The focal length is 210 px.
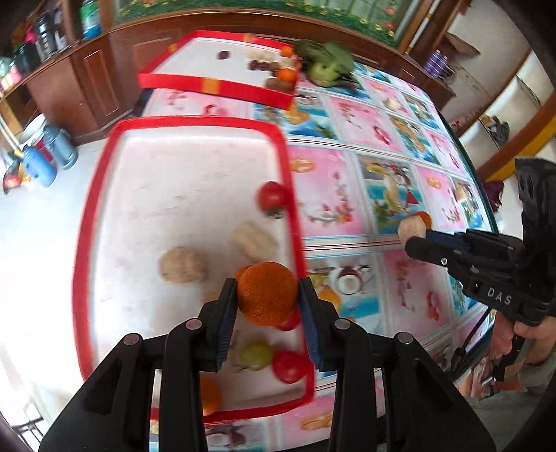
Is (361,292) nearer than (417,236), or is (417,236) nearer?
(417,236)

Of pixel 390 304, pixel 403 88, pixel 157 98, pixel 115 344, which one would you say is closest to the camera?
pixel 115 344

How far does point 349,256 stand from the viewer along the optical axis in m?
0.225

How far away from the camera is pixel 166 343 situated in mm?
65

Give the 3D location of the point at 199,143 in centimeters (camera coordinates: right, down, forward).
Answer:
(-8.1, -10.1, 23.3)

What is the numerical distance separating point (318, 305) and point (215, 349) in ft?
0.159

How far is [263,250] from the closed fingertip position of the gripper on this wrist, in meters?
0.050

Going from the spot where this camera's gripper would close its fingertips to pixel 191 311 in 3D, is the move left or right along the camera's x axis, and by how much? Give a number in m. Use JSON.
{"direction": "left", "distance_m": 0.066}

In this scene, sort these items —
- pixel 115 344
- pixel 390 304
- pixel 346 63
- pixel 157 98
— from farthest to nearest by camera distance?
pixel 346 63 → pixel 157 98 → pixel 390 304 → pixel 115 344

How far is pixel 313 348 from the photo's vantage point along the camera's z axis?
7.5cm

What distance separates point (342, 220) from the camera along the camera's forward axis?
240 mm

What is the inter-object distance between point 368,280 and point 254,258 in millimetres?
134

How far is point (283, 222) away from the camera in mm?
218

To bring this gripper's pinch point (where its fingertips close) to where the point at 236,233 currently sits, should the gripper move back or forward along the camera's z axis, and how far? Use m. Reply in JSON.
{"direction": "forward", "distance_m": 0.054}

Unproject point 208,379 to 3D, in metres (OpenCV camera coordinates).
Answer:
(-0.048, 0.123, 0.137)

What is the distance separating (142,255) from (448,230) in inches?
17.70

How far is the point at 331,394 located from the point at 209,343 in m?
0.178

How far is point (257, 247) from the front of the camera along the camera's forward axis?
178mm

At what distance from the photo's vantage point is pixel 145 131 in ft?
0.691

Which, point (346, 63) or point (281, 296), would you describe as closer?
point (281, 296)

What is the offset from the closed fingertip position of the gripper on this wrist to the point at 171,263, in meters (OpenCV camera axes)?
(-0.074, -0.008, 0.023)

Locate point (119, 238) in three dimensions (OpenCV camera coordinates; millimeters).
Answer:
(-144, 10, 172)

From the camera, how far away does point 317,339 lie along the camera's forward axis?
7.3 cm

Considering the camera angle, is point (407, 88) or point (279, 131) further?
point (407, 88)

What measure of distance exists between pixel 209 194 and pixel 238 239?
0.062 m

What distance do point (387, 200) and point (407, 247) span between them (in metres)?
0.140

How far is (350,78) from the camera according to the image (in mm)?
333
